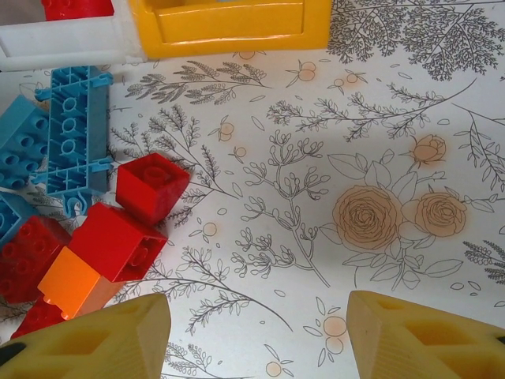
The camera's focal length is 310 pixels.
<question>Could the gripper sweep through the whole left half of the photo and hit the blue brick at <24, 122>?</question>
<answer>Yes.</answer>
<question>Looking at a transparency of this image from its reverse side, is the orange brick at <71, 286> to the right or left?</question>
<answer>Right.</answer>
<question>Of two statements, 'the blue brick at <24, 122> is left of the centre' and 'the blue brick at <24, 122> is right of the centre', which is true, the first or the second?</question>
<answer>The first.</answer>
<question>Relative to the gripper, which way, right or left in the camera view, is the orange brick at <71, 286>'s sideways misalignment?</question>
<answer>Left.</answer>
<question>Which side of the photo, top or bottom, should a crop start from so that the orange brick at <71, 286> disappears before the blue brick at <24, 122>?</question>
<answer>Bottom.</answer>
